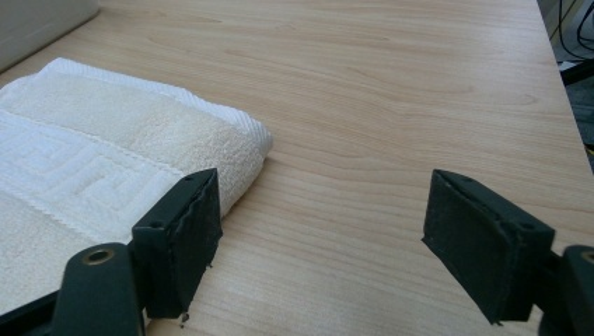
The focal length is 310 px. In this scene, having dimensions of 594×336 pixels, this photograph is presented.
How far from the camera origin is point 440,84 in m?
0.233

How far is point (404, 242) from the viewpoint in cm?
15.1

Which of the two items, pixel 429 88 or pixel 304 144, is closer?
pixel 304 144

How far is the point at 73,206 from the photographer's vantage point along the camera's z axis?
0.129 metres

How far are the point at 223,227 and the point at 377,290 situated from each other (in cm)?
8.3

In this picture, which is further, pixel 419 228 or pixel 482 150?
pixel 482 150

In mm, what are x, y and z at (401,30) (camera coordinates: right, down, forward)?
(101, -133, 290)

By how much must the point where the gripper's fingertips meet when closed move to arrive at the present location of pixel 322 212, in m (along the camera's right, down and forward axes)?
(0.006, 0.015, 0.053)

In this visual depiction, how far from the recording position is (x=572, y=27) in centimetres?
111.2

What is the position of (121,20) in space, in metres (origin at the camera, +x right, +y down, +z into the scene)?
(-0.196, -0.167, 0.339)

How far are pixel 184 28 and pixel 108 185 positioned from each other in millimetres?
239

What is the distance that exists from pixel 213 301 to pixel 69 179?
8.7 cm

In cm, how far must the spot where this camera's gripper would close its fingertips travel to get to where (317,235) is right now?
5.1

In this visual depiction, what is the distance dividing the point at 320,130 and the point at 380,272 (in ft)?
0.330

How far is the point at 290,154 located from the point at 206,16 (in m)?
0.231

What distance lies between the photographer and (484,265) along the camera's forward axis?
72mm

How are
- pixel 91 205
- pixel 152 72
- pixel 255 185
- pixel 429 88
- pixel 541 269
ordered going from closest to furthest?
pixel 541 269 → pixel 91 205 → pixel 255 185 → pixel 429 88 → pixel 152 72

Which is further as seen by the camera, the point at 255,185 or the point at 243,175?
the point at 255,185

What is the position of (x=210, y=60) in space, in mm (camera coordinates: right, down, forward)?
(-76, -97, 272)

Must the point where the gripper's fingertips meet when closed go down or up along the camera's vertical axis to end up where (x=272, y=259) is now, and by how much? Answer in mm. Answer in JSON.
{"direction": "down", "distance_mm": 36}

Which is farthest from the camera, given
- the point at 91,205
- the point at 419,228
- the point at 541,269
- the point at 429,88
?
the point at 429,88

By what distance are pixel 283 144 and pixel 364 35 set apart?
0.159 meters

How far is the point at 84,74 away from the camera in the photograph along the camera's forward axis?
0.627ft

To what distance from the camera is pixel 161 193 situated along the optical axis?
0.437 ft

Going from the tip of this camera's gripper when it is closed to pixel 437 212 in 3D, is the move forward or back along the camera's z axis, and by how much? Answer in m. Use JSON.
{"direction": "back", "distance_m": 0.024}

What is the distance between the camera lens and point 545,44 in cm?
26.2

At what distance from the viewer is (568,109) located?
207mm
